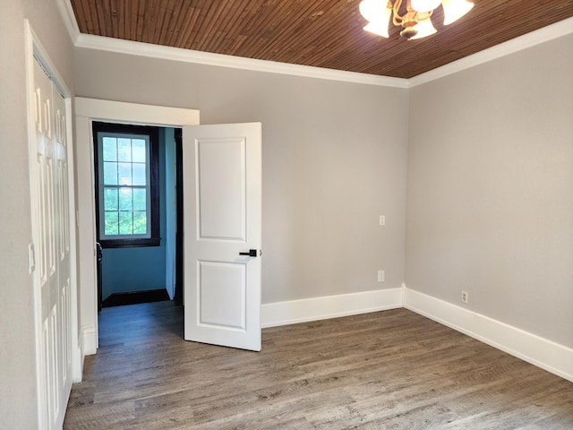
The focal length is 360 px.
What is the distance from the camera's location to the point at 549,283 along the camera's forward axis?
9.56 ft

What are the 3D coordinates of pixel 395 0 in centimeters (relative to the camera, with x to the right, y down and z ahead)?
(71, -139, 233)

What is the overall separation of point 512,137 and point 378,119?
1.44 metres

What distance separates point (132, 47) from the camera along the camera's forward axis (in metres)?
3.15

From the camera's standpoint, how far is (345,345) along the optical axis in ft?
11.1

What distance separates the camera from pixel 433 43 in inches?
123

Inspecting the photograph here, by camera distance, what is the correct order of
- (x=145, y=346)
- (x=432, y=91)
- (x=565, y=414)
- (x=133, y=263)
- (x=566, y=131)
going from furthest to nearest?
(x=133, y=263) → (x=432, y=91) → (x=145, y=346) → (x=566, y=131) → (x=565, y=414)

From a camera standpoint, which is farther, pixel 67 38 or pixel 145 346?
pixel 145 346

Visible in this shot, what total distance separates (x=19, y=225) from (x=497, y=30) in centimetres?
343

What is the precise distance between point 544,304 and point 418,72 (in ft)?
8.53

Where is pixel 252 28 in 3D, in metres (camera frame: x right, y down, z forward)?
(-0.27, -1.47, 2.84)

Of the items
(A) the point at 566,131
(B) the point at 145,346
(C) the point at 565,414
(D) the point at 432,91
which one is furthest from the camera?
(D) the point at 432,91

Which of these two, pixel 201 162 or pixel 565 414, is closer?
pixel 565 414

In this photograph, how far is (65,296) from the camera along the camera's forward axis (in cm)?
234

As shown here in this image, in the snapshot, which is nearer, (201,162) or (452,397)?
(452,397)

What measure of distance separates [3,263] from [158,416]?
1630mm

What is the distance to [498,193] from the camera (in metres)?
3.28

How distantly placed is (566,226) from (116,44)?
3.96 meters

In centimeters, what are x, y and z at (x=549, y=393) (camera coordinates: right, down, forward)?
(189, 128, 259)

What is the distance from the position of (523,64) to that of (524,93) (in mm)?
241

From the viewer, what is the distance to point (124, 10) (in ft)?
8.36

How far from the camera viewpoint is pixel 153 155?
577cm

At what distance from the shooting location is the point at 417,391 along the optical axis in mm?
2611
